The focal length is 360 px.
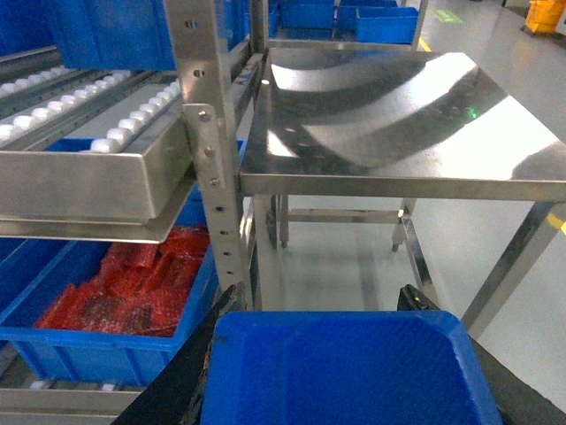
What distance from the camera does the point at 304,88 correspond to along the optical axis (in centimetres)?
78.8

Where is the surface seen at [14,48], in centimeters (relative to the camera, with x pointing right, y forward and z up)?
(-61.6, 79.0, 38.6)

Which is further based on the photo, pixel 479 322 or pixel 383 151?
pixel 479 322

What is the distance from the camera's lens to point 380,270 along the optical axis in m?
1.417

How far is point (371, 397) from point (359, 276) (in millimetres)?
1366

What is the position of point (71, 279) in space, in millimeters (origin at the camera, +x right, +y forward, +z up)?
(-505, 814, -132)

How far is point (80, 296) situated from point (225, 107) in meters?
0.586

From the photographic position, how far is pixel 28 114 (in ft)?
2.103

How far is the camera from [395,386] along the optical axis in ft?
0.204

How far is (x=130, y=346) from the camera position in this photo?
61.1 centimetres

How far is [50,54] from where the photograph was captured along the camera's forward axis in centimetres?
81.6

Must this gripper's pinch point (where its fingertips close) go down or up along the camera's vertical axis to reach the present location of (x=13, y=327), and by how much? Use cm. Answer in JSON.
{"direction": "down", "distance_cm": 17.2}

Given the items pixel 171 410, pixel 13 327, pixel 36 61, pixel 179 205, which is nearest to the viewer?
pixel 171 410

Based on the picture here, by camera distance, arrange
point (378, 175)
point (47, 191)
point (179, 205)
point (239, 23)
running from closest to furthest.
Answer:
point (47, 191) < point (179, 205) < point (378, 175) < point (239, 23)

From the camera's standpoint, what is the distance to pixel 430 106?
2.362 feet

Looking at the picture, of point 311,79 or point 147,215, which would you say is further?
point 311,79

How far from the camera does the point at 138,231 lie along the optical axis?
0.363m

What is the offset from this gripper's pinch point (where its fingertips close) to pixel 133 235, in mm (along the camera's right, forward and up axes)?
(-169, 262, 9)

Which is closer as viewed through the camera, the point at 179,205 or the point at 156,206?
the point at 156,206

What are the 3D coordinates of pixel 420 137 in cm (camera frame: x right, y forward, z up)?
(22.4, 62.1, 14.7)

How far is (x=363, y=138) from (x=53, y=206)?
46.5 cm

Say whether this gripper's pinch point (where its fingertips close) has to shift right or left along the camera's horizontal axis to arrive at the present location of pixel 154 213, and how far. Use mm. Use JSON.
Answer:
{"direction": "left", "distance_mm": 141}

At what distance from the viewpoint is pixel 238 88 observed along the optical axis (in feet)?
2.094

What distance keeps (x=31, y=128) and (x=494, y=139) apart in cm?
71.4

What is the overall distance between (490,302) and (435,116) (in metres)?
0.403

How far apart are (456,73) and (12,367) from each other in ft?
3.898

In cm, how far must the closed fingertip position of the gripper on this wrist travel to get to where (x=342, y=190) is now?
44.9
